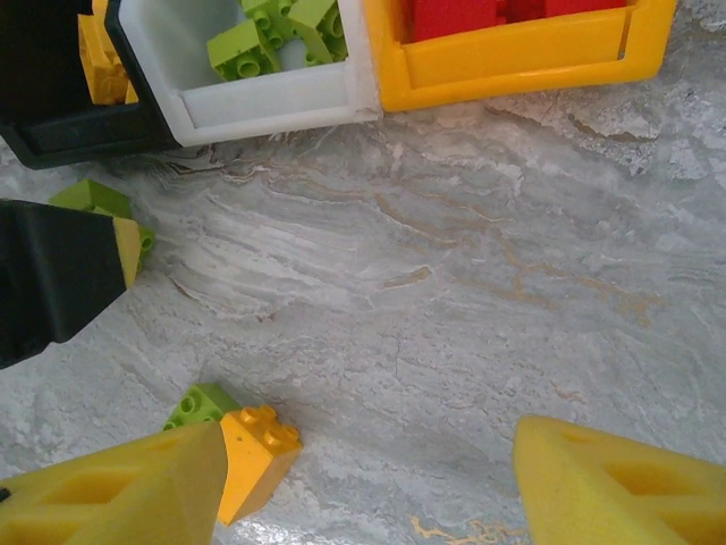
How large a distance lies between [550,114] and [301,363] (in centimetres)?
18.0

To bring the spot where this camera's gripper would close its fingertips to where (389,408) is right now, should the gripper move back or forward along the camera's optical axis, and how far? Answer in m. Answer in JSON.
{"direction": "forward", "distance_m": 0.121}

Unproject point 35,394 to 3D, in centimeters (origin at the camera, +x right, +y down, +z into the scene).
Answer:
(-21.2, 7.8, 28.2)

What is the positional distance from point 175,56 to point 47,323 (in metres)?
0.15

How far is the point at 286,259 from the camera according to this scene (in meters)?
0.25

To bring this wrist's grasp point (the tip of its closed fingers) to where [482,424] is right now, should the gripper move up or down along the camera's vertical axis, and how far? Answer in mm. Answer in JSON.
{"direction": "down", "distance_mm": 33}

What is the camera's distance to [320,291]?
0.24 m

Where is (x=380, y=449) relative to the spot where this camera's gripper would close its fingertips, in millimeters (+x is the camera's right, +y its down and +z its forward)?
(7, 49, 118)

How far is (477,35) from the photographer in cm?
19.0

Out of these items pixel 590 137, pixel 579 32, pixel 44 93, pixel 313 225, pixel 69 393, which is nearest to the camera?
pixel 579 32

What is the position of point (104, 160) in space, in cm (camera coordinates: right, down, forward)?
(-18.3, -7.9, 30.9)

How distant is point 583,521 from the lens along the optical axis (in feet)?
0.22

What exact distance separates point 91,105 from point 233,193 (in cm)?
15.2

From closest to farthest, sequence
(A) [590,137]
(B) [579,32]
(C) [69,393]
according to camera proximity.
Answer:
(B) [579,32] < (A) [590,137] < (C) [69,393]

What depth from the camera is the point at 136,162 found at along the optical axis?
29.9 centimetres

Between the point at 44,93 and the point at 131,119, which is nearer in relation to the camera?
the point at 131,119

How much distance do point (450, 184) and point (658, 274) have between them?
10.3 cm

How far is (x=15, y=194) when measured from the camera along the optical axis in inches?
12.97

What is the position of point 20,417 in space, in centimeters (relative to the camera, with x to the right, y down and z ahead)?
(-22.1, 9.3, 28.2)

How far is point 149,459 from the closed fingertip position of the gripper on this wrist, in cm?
4.2

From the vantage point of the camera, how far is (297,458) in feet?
0.73

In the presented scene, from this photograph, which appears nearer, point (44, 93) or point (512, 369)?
point (512, 369)

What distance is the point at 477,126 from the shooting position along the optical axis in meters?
0.23

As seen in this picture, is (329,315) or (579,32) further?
(329,315)

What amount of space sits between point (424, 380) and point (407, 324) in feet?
0.09

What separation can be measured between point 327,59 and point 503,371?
184 millimetres

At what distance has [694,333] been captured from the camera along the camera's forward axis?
0.602 feet
